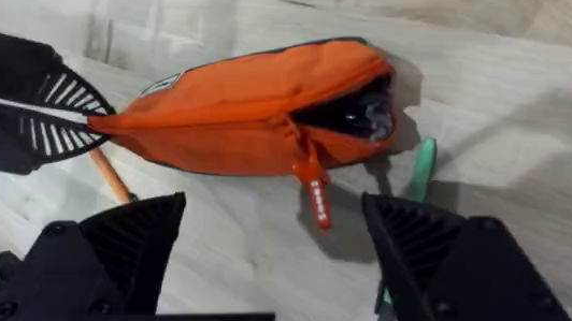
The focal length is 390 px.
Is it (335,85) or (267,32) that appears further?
(267,32)

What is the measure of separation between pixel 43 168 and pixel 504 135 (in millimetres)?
496

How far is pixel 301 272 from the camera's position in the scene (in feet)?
1.017

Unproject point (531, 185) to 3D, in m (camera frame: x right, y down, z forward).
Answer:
(0.143, 0.015, 0.234)

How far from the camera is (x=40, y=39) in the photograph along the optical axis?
46.9 centimetres

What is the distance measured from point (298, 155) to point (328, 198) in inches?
3.76

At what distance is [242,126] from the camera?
22.5 cm

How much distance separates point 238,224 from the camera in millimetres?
338

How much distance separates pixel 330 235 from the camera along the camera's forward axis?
296 mm

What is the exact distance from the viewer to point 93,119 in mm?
278

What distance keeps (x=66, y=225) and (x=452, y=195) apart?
0.718ft

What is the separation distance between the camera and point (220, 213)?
346 millimetres

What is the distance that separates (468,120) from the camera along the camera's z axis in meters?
0.249

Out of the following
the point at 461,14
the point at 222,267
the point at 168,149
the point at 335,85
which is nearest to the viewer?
the point at 335,85

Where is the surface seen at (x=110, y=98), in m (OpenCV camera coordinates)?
(-0.187, -0.066, 0.412)

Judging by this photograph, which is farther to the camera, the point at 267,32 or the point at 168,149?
the point at 267,32

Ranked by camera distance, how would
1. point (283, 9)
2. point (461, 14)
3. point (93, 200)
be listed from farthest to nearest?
point (93, 200) → point (283, 9) → point (461, 14)

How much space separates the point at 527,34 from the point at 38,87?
1.015ft

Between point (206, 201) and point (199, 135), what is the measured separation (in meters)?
0.121

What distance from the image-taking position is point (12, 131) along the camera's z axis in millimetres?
250

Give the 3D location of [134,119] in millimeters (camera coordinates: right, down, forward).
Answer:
(-99, -27, 255)

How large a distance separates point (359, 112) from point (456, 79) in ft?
0.227

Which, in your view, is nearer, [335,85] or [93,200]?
[335,85]
